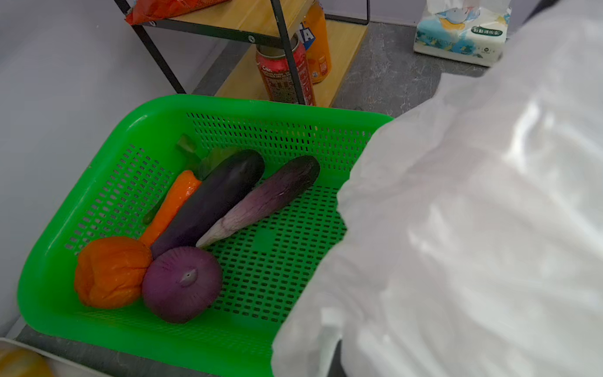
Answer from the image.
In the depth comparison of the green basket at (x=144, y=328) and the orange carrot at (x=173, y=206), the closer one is the green basket.
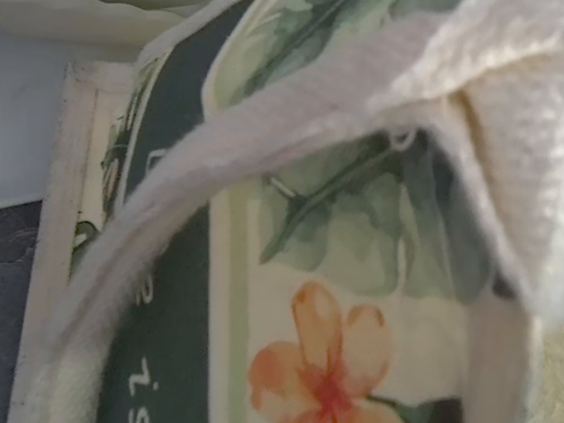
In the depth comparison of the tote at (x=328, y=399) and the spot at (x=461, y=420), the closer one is the spot at (x=461, y=420).
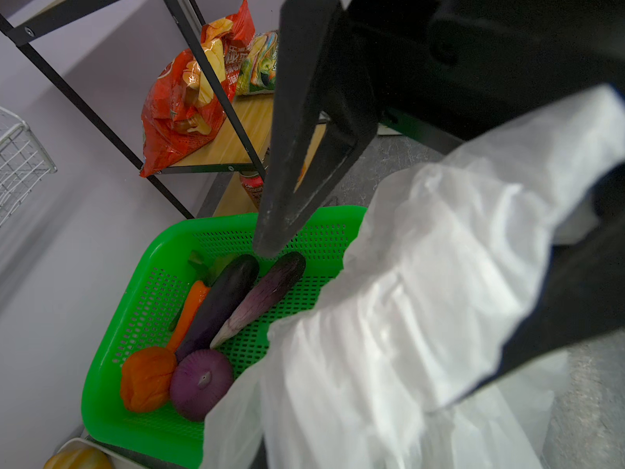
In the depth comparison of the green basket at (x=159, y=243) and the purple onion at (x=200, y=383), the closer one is the purple onion.
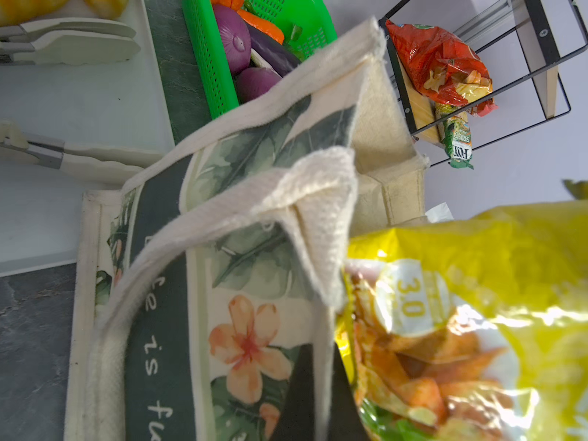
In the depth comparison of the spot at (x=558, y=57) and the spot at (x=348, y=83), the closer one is the spot at (x=348, y=83).
